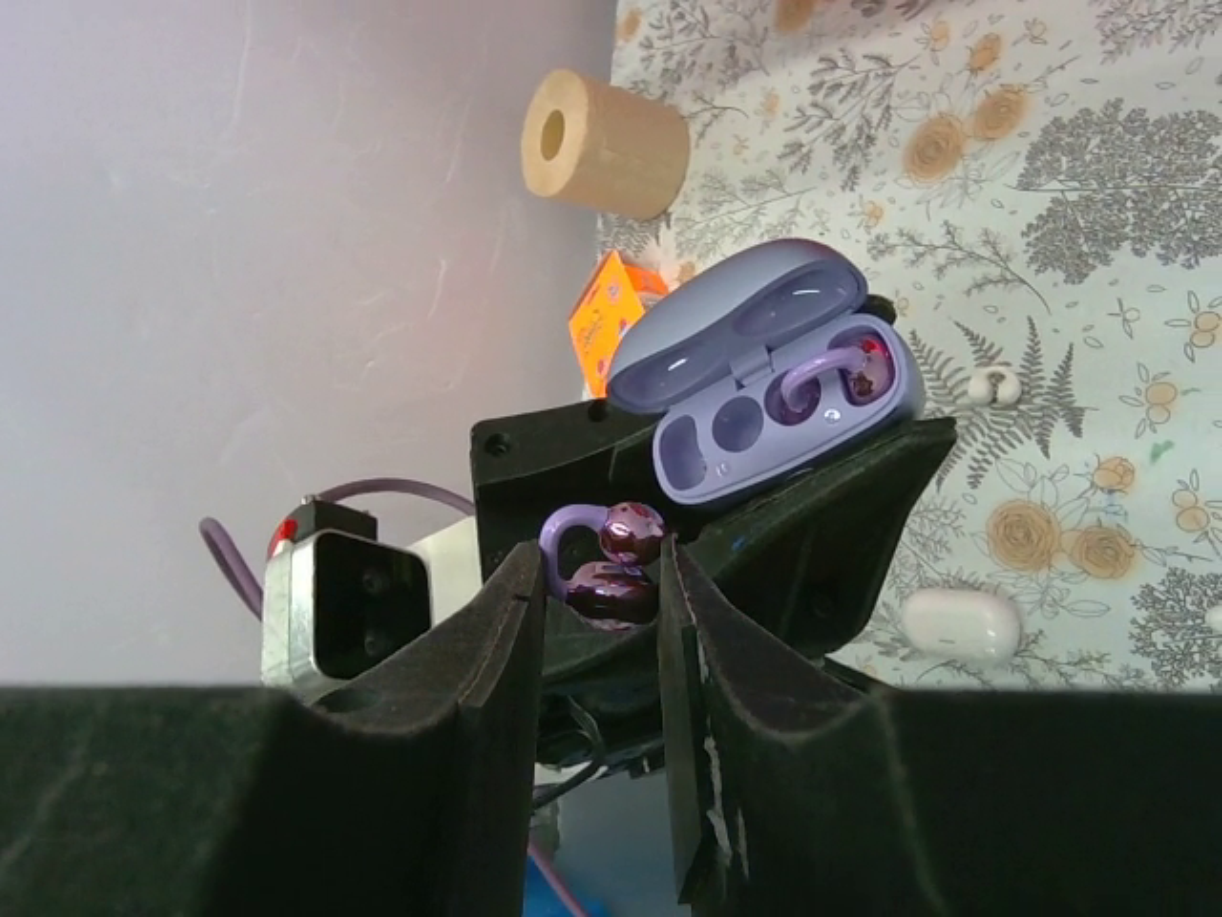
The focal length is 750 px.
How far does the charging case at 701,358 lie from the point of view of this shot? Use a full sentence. Measured from the camera, the charging case at 701,358 is 17.1 cm away.
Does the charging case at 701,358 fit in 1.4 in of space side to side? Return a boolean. False
